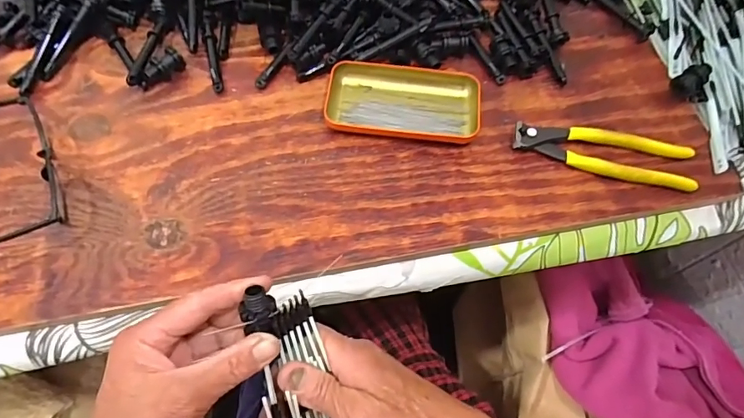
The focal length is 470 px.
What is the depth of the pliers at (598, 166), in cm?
43.4
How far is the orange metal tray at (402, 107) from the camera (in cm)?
44.8
